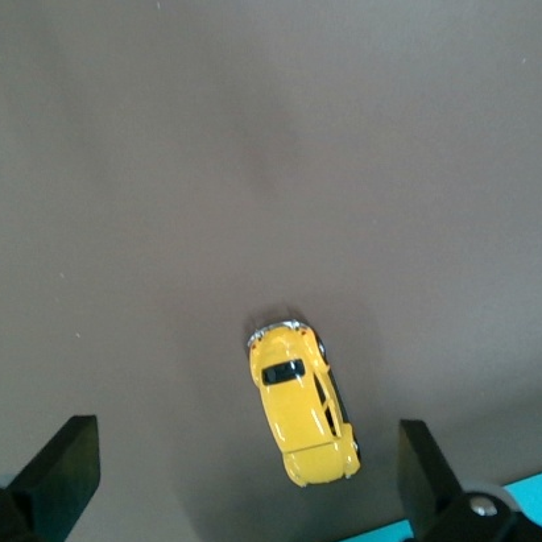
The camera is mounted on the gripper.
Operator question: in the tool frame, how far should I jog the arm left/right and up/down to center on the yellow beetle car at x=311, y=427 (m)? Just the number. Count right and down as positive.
0.027, 0.064

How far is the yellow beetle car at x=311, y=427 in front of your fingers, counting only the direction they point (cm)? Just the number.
13.0

